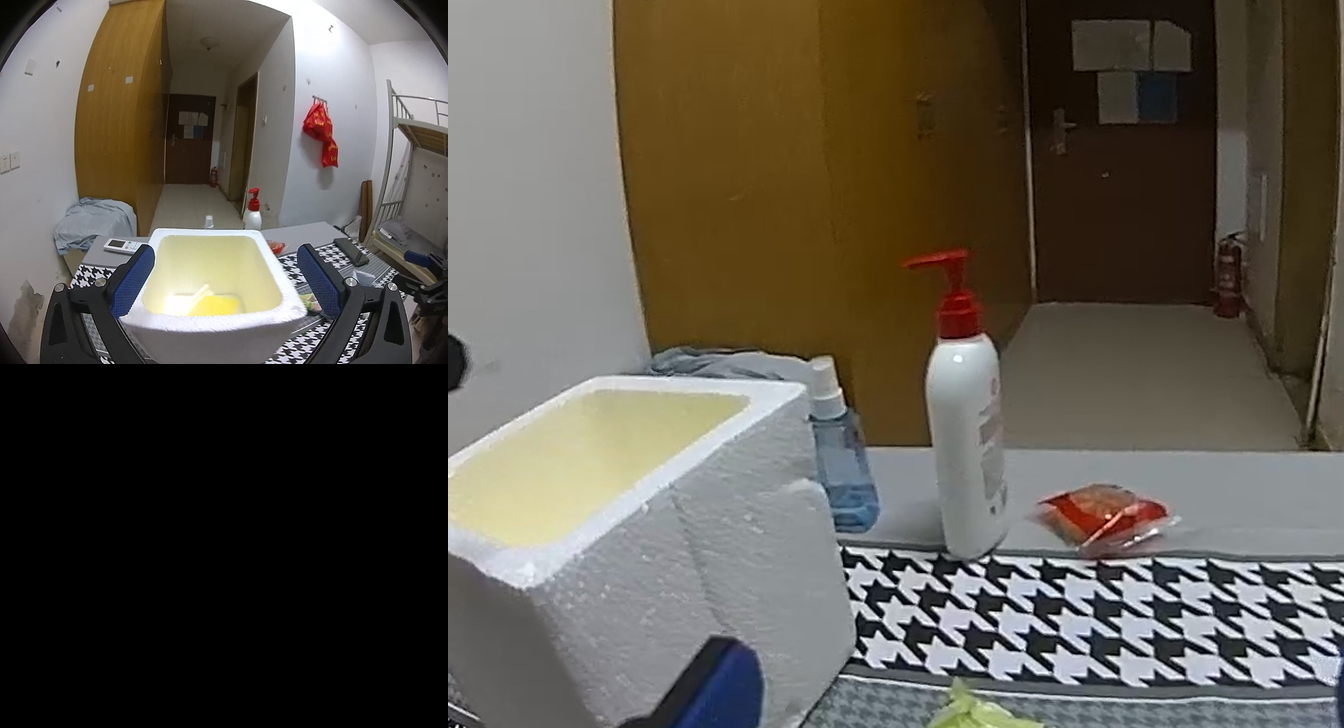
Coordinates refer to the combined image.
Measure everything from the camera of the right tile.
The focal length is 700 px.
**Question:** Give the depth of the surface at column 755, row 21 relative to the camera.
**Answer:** 1.43 m

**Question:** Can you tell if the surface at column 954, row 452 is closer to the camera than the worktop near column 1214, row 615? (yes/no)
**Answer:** no

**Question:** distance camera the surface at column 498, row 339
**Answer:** 1.31 m

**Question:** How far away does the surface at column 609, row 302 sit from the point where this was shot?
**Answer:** 1.66 m

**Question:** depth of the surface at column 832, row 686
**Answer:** 0.36 m

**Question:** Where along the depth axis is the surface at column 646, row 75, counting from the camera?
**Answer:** 1.56 m

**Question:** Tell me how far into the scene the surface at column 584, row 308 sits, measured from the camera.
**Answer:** 1.57 m

